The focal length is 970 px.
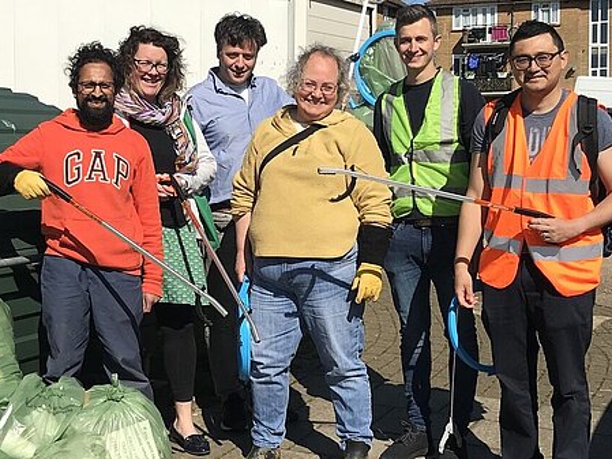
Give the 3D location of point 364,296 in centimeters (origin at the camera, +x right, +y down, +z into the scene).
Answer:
(24, 27, 392)

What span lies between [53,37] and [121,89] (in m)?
3.41

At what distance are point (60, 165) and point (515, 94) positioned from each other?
1.76 metres

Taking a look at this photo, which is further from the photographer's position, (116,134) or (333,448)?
(333,448)

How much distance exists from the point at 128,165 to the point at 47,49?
3.89 m

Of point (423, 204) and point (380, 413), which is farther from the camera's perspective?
point (380, 413)

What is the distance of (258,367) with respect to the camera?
4137mm

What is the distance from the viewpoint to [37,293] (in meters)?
4.16

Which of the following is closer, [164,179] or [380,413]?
[164,179]

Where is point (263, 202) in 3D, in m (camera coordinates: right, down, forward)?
(-0.17, -0.11, 4.00)

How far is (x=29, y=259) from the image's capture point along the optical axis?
13.3 feet

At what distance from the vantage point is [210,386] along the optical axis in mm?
5441

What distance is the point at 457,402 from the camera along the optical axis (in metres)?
4.30

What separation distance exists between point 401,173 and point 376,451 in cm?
133

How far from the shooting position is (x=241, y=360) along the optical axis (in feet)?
13.9

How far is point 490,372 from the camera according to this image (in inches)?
157

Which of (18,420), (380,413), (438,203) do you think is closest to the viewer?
(18,420)

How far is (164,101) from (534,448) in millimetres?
2143

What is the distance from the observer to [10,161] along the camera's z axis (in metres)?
3.69

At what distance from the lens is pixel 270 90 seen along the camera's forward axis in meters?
4.86

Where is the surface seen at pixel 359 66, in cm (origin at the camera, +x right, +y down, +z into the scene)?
(36, -109, 650)

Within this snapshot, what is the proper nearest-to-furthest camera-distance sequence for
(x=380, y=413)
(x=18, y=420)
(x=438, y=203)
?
(x=18, y=420)
(x=438, y=203)
(x=380, y=413)

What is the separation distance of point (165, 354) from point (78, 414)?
108 cm
